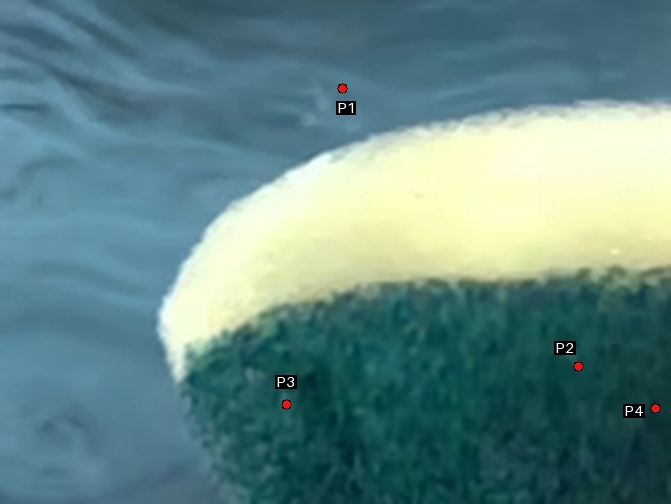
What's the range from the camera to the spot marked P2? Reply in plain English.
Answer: The camera is 0.067 meters from the spot marked P2.
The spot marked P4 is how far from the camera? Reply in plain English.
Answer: The spot marked P4 sits about 0.067 meters away.
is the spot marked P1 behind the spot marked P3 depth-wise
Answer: yes
